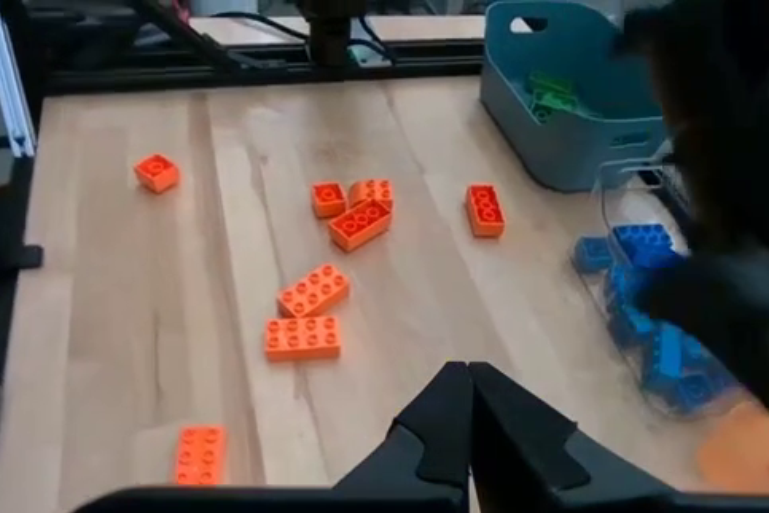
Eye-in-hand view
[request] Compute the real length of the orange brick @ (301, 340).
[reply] About 6.4 centimeters
